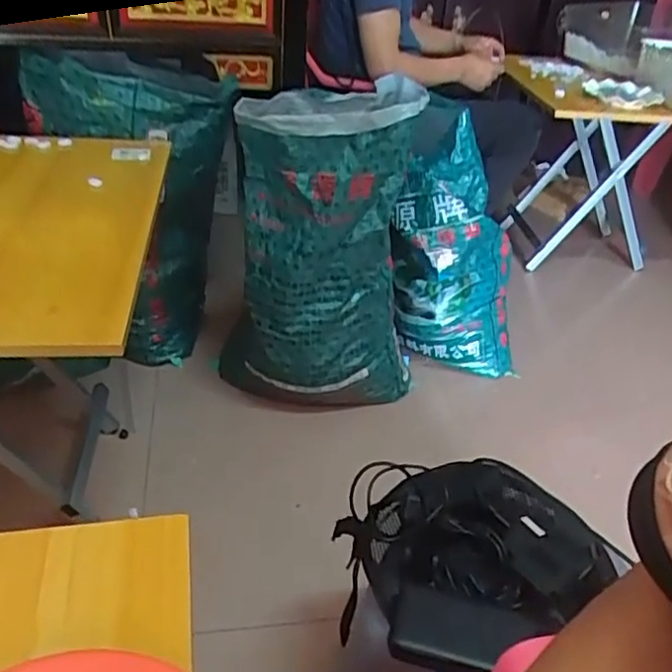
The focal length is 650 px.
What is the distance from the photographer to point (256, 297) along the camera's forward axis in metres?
1.106

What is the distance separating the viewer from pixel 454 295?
1266mm

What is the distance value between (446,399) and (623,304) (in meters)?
0.586

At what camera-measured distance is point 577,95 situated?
1.349m

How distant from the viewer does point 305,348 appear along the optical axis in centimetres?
115.4

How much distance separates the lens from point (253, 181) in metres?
1.091

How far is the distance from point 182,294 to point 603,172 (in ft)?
3.603

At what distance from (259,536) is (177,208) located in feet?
1.998

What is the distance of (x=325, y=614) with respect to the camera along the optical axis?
953 millimetres

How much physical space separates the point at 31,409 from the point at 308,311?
0.530 m

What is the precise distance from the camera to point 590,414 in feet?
4.829

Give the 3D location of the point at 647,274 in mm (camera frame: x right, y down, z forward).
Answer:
(805, -159, 1690)

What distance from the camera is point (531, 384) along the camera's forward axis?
4.656ft

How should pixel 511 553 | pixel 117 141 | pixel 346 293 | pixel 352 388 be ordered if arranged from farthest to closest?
pixel 352 388 → pixel 346 293 → pixel 117 141 → pixel 511 553

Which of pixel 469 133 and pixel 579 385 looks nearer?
pixel 469 133

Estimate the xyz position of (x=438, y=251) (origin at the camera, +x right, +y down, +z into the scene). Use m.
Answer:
(0.189, -0.156, 1.207)

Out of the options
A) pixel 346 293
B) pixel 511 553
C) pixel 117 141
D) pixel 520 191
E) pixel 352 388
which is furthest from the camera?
pixel 520 191

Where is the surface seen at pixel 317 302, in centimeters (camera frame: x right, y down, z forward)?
(-3.1, -5.6, 110.2)

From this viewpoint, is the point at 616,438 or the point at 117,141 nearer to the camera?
the point at 117,141

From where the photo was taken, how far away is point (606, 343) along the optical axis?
5.106 ft

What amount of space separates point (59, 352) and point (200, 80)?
605 millimetres

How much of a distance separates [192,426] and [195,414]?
0.024m

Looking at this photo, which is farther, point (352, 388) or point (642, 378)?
point (642, 378)
